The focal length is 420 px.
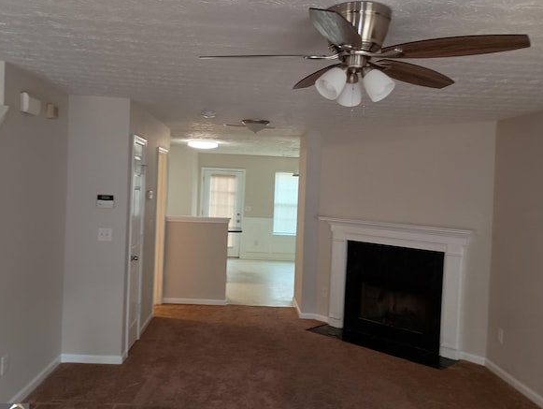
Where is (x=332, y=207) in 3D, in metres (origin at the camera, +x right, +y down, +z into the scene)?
(0.76, 0.03, 5.31)

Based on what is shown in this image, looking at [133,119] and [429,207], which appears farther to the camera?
[429,207]

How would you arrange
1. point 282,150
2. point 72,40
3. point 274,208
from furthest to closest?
point 274,208
point 282,150
point 72,40

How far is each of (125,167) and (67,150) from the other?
52 centimetres

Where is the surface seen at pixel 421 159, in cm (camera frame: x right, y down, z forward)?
(162, -49, 464)

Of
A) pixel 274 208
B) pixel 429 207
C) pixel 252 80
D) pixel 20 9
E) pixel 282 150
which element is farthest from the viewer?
pixel 274 208

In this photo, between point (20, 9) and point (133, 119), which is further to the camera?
point (133, 119)

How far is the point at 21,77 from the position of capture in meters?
2.86

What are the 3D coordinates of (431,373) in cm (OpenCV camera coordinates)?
(145, 153, 390)

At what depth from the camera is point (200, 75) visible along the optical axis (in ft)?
9.13

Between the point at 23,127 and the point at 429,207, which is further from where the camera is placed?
the point at 429,207

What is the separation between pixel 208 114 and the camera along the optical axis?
4176 millimetres

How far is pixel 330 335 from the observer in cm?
483

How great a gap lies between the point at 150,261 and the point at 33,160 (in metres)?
2.05

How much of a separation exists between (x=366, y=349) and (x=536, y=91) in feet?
9.32

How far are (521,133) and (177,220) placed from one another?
411cm

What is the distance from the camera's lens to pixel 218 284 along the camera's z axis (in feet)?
19.2

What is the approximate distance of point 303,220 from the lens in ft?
18.2

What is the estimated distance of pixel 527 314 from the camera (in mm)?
3632

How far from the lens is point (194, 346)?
14.0 feet

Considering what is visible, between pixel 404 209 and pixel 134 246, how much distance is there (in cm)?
291

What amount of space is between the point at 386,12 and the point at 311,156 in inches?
145

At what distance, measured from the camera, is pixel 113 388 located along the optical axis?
3.30 meters
